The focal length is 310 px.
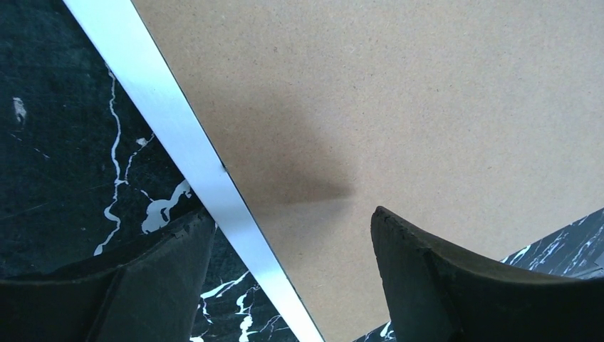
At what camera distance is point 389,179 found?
0.175 meters

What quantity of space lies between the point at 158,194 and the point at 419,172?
14.2cm

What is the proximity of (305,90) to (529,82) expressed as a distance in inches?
5.71

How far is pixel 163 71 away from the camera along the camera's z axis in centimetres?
10.5

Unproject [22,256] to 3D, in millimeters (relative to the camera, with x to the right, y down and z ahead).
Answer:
(-110, 33, 122)

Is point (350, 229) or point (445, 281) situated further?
point (350, 229)

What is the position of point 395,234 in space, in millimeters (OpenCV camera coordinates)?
(36, 22, 112)

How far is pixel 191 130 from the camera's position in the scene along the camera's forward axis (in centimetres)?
11.9

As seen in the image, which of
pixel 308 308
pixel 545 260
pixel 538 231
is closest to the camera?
pixel 308 308

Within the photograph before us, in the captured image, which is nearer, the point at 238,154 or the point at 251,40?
the point at 251,40

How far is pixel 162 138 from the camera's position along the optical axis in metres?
0.117

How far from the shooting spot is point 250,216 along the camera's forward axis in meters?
0.151

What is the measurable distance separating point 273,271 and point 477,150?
5.79 inches

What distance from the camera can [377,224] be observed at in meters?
0.136

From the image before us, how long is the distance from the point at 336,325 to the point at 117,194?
0.186 meters

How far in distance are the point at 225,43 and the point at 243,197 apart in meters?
0.067

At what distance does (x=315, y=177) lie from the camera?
153 millimetres

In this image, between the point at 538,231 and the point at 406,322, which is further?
the point at 538,231

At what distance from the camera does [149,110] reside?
110 mm

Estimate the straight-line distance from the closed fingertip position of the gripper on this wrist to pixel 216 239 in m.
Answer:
0.043

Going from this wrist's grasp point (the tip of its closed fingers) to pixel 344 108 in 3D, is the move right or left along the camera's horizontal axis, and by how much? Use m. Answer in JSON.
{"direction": "right", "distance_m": 0.024}

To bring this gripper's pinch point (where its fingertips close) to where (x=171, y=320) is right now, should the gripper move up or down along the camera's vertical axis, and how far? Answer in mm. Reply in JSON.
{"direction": "down", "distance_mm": 30}

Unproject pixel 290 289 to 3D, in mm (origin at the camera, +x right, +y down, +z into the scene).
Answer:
(-4, 72, 191)

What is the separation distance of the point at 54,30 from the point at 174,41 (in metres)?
0.034

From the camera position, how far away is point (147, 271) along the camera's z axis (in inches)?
3.26

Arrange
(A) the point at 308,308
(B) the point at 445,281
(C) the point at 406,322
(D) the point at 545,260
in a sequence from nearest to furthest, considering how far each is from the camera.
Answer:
(B) the point at 445,281
(C) the point at 406,322
(A) the point at 308,308
(D) the point at 545,260

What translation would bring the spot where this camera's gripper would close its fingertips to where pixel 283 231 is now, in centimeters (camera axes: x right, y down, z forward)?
(-0.4, 1.3, 1.4)
